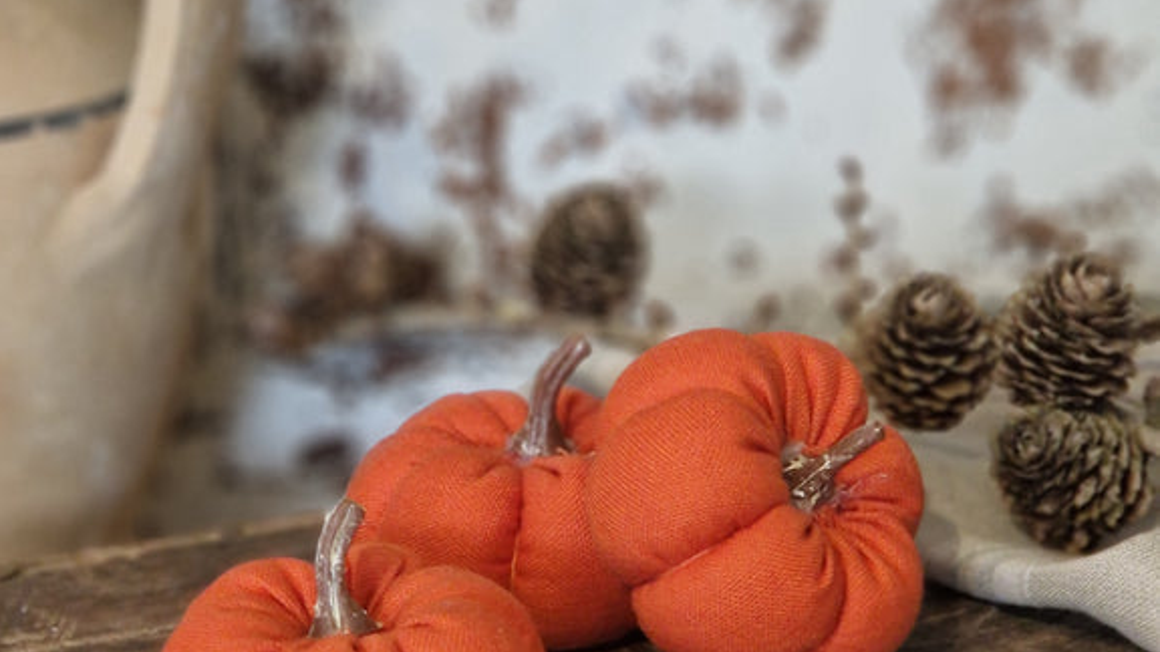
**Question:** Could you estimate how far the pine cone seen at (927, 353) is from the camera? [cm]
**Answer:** 85.0

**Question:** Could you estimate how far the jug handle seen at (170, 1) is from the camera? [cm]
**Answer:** 93.2

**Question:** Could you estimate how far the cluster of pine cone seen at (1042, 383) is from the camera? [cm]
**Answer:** 81.7

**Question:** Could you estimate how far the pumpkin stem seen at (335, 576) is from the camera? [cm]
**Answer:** 71.4

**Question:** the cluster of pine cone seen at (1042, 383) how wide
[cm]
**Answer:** 7.6

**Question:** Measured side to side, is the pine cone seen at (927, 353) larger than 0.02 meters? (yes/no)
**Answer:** Yes

